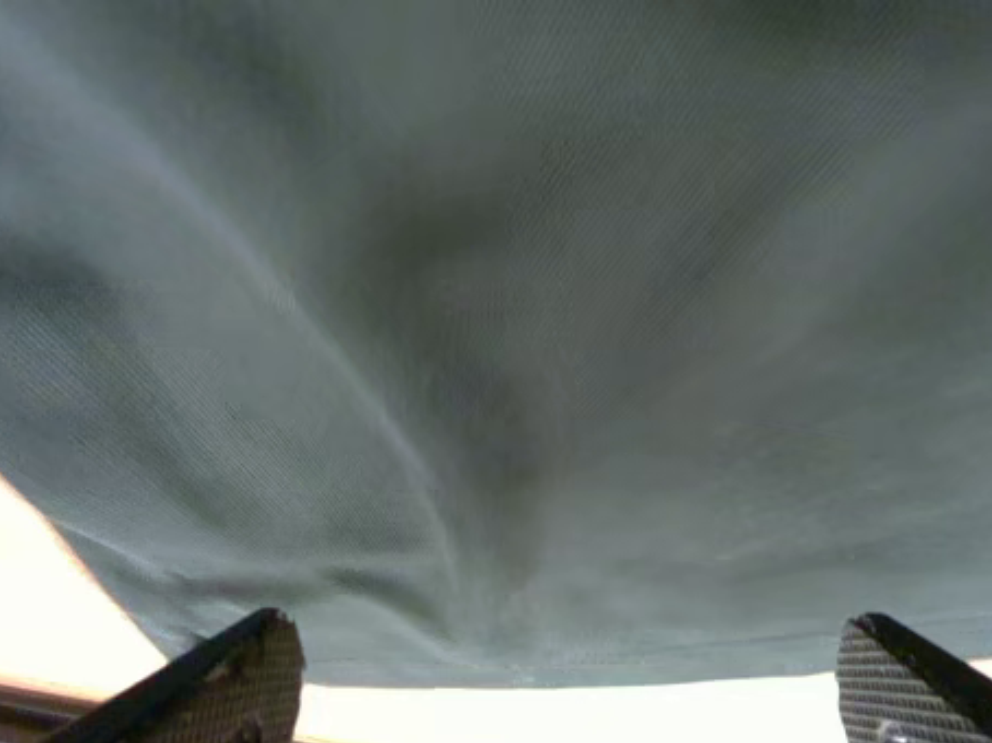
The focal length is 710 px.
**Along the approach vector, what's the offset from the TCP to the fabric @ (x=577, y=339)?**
~4.6cm

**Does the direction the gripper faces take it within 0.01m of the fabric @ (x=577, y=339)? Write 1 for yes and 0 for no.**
0

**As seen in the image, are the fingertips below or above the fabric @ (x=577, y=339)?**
below

